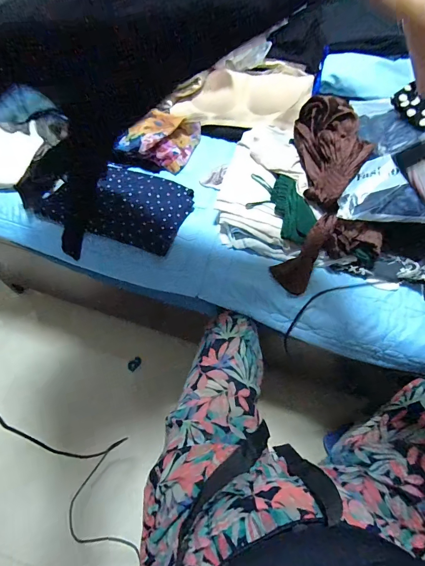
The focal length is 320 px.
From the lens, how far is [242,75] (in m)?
0.748

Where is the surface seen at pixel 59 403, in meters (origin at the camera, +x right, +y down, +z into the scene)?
(-0.519, 0.408, 1.099)

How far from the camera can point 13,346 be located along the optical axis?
1.082 meters

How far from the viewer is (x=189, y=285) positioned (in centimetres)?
65.1

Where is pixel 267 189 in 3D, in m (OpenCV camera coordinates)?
(0.113, -0.192, 0.664)

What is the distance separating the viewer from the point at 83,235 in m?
0.663

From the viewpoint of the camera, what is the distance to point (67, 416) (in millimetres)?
1089

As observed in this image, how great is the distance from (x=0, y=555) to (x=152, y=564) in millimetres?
696

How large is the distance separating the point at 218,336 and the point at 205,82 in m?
0.591

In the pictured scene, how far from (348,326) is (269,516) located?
36.6 cm

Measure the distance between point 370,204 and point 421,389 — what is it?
0.340m

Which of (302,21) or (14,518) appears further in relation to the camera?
(14,518)

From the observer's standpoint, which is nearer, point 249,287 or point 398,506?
point 398,506

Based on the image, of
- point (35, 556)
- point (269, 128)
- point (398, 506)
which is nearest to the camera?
point (398, 506)

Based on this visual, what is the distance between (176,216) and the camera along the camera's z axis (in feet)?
2.182

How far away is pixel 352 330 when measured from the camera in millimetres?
610

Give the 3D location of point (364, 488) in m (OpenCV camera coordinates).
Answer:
(0.231, 0.314, 0.496)

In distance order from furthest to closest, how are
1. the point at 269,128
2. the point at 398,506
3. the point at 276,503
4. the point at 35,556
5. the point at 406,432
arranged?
1. the point at 35,556
2. the point at 269,128
3. the point at 406,432
4. the point at 398,506
5. the point at 276,503

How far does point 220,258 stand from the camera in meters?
0.653

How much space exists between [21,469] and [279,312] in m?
0.856

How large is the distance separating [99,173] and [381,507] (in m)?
0.754

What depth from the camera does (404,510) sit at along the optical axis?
0.453 meters
